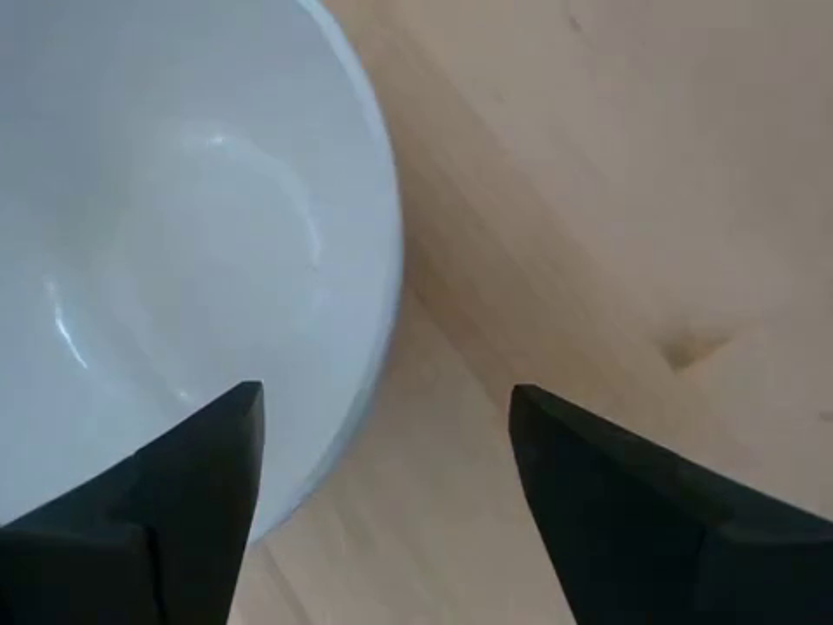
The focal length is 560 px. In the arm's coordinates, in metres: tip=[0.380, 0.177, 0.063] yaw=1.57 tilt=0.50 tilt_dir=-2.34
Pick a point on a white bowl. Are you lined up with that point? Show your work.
White bowl: at (125, 217)
Spot straight below the gripper: (460, 365)
Gap right in the picture ≈ -0.099 m
Gap up in the picture ≈ 0.046 m
Picture right, in the arm's axes = (cos(yaw), sin(yaw)) = (cos(1.57), sin(1.57)) = (0.001, 1.000)
Picture up, in the arm's axes = (-sin(yaw), cos(yaw)) = (-1.000, 0.001)
Move = gap right × picture right + gap up × picture up = -0.099 × (0.001, 1.000) + 0.046 × (-1.000, 0.001) = (-0.046, -0.099) m
Goal = tip + move = (0.380, 0.177) + (-0.046, -0.099) = (0.334, 0.078) m
Distance to move = √((-0.046)² + (-0.099)²) = 0.109 m
Lined up (within 0.02 m)? 0.109 ≥ 0.02, so no
